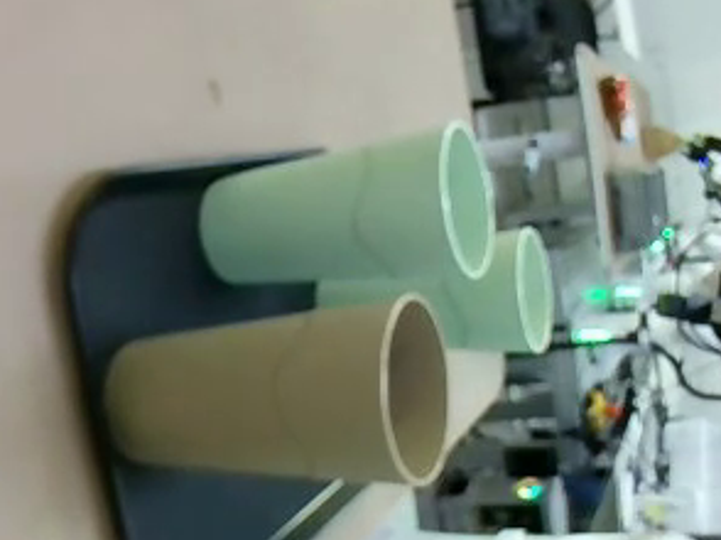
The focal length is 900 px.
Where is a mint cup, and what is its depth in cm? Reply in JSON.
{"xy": [393, 209], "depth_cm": 46.5}
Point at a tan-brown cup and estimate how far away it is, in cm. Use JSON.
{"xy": [327, 393], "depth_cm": 37.7}
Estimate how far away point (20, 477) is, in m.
0.390
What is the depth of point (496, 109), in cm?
375.3
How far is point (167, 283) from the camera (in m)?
0.499
